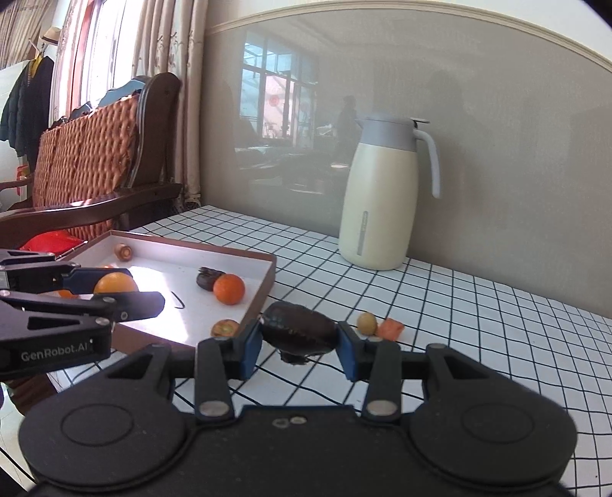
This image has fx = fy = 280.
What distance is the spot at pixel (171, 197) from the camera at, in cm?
73.4 centimeters

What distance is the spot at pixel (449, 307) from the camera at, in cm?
39.8 centimeters

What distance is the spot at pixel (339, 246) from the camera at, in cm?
53.5 centimeters

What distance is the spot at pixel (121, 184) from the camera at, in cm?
66.4 centimeters

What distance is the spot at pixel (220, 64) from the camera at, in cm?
64.5 centimeters

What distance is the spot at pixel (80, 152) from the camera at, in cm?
83.3 centimeters

